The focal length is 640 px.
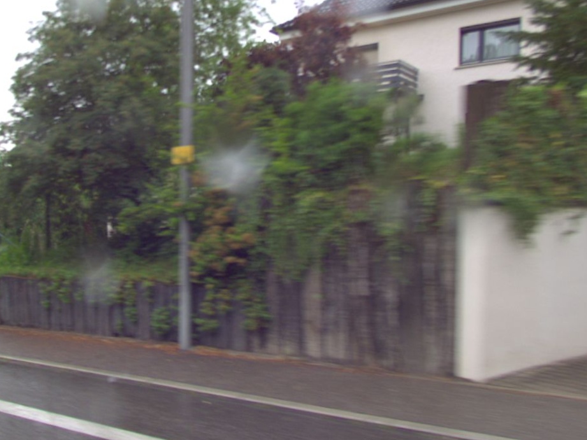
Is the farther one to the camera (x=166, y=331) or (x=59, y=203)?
(x=59, y=203)

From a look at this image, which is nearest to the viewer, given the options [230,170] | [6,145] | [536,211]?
[536,211]

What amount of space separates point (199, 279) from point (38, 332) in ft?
11.2

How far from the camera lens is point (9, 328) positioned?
991 cm

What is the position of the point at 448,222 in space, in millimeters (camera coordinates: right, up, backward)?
(1424, -32, -6471)

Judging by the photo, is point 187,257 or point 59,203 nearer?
point 187,257

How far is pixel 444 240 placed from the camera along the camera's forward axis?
6494 millimetres

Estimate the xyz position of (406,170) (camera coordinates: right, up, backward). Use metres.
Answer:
(1.14, 0.49, -7.08)

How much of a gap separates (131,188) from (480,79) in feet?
17.3

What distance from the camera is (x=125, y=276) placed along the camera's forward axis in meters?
8.86

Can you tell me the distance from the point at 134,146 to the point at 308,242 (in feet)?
12.7

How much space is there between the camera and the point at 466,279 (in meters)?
6.47

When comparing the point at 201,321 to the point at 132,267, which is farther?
the point at 132,267

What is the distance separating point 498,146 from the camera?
6630 millimetres

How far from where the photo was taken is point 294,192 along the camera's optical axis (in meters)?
7.35

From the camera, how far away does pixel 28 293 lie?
31.8 ft

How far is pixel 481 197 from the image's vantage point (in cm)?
631

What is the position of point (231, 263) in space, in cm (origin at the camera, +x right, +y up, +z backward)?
(-73, -50, -744)

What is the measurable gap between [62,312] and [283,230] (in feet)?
13.6

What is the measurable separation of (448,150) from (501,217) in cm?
123

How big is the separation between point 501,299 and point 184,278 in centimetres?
380

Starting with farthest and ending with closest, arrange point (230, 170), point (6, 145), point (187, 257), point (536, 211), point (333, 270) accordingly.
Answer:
point (6, 145), point (230, 170), point (187, 257), point (333, 270), point (536, 211)

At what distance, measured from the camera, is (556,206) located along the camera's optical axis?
264 inches
